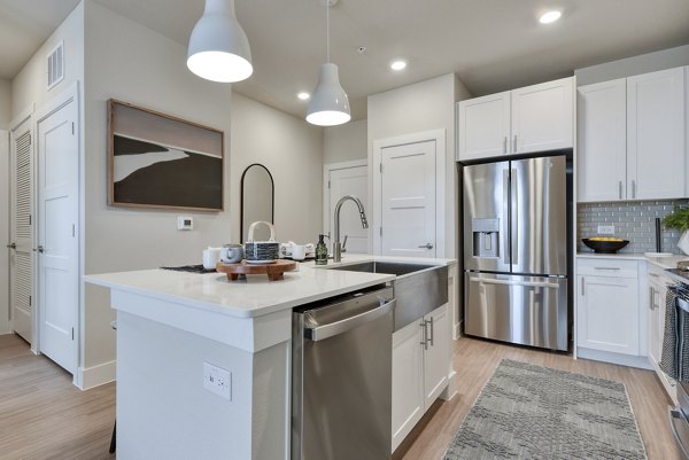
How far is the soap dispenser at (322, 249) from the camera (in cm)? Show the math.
Edges: (322, 234), (321, 265)
Actual size ≈ 19.5 cm
Size in the image = √((322 − 321)² + (265 − 234)²) = 31 px
Focal length ≈ 340 px
Depth = focal length × actual size / size in the image = 340 × 19.5 / 31 = 213.9 cm
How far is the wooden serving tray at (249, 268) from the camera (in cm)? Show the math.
Edges: (216, 270), (296, 266)
Actual size ≈ 31.7 cm
Size in the image = √((296 − 216)² + (270 − 266)²) = 80 px
Depth = focal length × actual size / size in the image = 340 × 31.7 / 80 = 134.7 cm
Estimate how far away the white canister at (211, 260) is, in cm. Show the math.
Edges: (211, 246), (211, 270)
Actual size ≈ 11.2 cm
Size in the image = 270 − 246 = 24 px
Depth = focal length × actual size / size in the image = 340 × 11.2 / 24 = 158.7 cm
